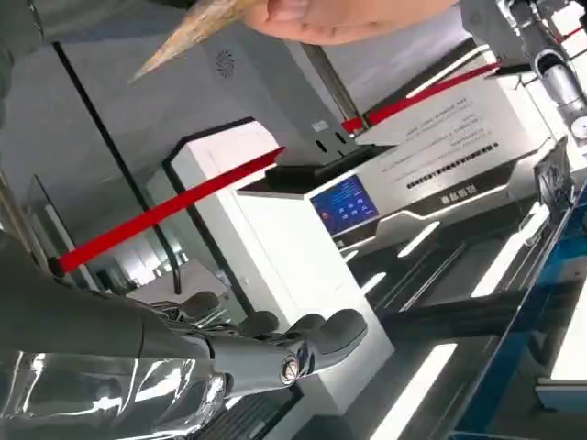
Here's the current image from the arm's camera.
Question: How far into the scene is the point at x=45, y=119, counting from the camera? Measure in m.
Answer: 1.96 m

Question: Camera-to-point at x=410, y=133 range? Measure in m.
Answer: 6.30 m

Question: Give me the difference in range between the point at x=348, y=372 and the point at x=438, y=406, the first being farther. Measure in m.
Answer: 0.75 m

